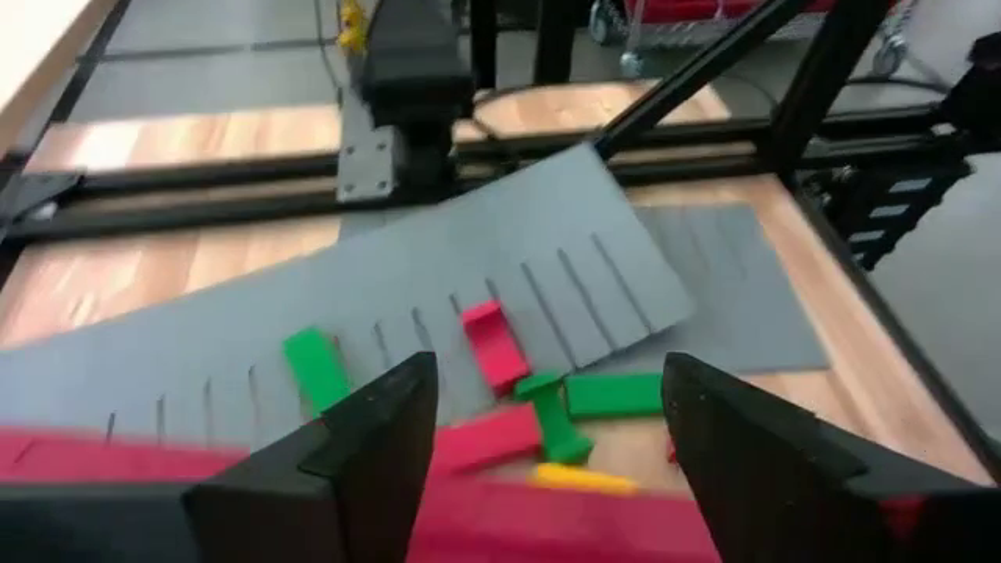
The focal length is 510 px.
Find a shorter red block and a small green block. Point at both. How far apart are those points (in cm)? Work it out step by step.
Shorter red block: pixel (498, 438), depth ≈ 33.6 cm
Small green block: pixel (548, 377), depth ≈ 36.8 cm
Gap across the image ≈ 5.0 cm
Depth gap = 36.8 - 33.6 = 3.2 cm
Distance = √(gap across the image² + depth gap²) = √(5.0² + 3.2²) = 5.9 cm
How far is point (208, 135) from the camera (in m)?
0.543
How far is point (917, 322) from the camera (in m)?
1.429
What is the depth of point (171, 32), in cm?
235.4
